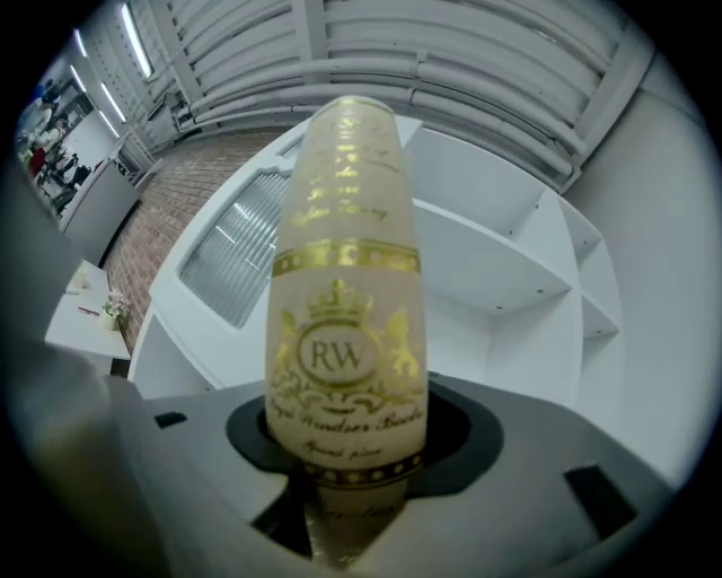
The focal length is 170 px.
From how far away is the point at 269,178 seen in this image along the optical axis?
0.256 m

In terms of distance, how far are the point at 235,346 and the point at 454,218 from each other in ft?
1.079

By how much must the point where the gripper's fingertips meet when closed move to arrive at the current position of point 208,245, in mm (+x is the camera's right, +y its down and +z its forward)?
(-235, -118, 103)

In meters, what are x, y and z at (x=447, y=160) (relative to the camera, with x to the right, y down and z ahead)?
(0.241, -0.357, 0.389)

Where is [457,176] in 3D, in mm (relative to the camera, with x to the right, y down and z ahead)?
(282, -326, 414)

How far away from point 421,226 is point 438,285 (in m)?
0.196

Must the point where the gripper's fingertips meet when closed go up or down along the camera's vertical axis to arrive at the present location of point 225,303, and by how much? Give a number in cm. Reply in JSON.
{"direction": "up", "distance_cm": 3.3}

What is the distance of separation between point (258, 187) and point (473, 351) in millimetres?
602

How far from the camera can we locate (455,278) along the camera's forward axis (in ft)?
1.162

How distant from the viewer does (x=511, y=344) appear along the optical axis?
1.017 ft

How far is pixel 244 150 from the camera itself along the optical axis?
875mm

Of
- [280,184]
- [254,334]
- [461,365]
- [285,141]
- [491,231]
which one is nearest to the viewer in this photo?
[254,334]

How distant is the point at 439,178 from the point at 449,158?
0.073 m

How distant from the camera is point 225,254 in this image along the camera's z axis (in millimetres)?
203

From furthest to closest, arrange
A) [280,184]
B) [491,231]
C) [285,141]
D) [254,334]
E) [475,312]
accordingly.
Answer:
[475,312]
[285,141]
[280,184]
[491,231]
[254,334]

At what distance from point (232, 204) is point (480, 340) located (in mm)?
632

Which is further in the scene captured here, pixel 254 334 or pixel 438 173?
pixel 438 173

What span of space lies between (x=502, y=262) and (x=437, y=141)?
14.44 inches

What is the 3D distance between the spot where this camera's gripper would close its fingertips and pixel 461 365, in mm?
404

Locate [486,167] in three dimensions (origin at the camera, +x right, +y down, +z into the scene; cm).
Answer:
(34.2, -32.7, 34.8)

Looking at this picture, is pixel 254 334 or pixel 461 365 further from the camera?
pixel 461 365

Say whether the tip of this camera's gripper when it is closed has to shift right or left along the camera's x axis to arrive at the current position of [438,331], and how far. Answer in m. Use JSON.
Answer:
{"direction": "right", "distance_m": 0.203}

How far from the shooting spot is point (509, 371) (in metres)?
0.282

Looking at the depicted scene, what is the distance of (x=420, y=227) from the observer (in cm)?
27.2

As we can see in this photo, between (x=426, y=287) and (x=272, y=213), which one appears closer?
(x=272, y=213)

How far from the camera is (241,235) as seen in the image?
21.3cm

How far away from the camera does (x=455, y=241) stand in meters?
0.262
